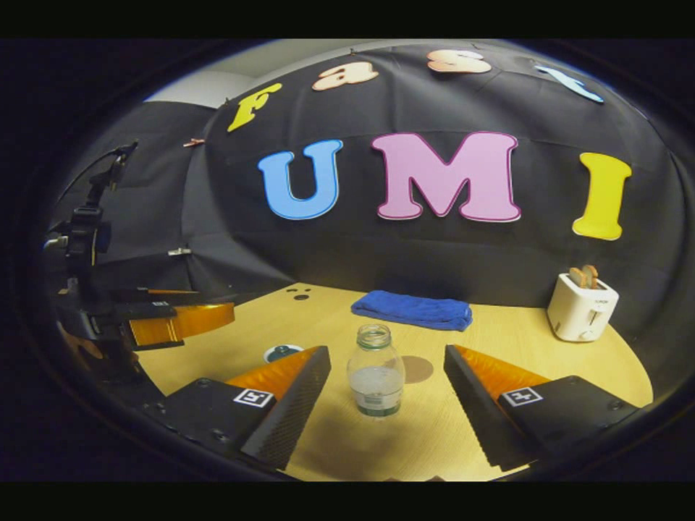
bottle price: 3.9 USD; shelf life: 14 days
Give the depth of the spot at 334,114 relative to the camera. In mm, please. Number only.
610
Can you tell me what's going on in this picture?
A gripper with two open jaws is facing an open bottle on a wooden table, with a folded cloth and a toaster further back and big colourful letters spelling "Fast UMI" on a black backdrop.
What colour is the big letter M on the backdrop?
Pink.
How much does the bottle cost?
The bottle costs 3.9 USD.
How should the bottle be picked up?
Gently and upright, since it's open.
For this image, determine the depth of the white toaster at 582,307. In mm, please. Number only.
300
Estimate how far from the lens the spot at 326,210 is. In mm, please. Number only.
717
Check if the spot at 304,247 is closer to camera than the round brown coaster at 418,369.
nope
